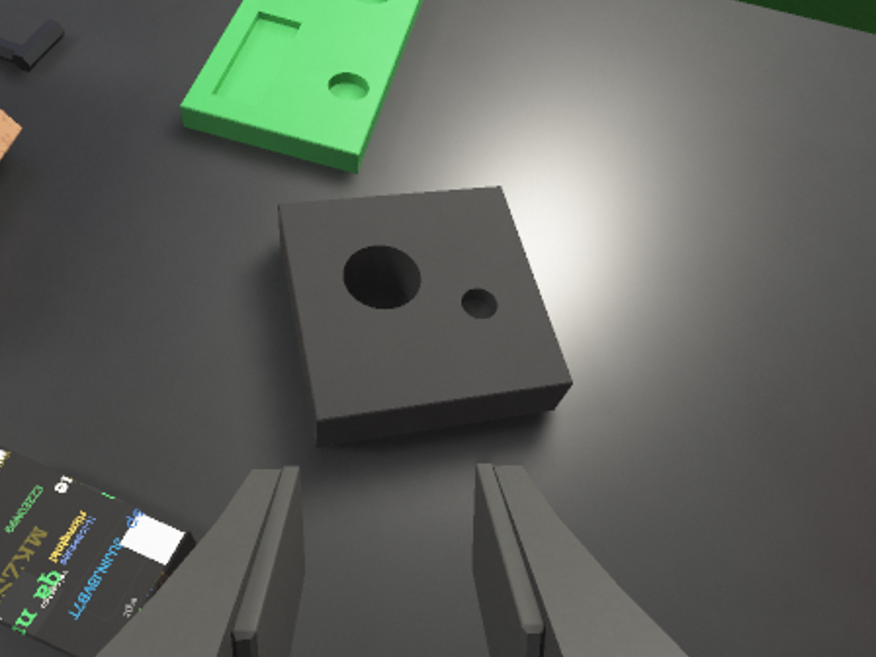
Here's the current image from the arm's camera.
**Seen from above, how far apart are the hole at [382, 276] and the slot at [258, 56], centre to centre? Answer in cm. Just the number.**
13

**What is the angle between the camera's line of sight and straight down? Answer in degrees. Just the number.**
34

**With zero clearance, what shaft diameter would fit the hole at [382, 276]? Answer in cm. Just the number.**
3

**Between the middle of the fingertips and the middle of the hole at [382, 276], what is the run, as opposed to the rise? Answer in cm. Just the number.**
12

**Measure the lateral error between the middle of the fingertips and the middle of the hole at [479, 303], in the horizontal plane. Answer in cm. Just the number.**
11

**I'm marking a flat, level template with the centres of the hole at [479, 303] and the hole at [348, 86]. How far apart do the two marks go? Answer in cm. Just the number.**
12

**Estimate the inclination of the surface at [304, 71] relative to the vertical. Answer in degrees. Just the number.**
90

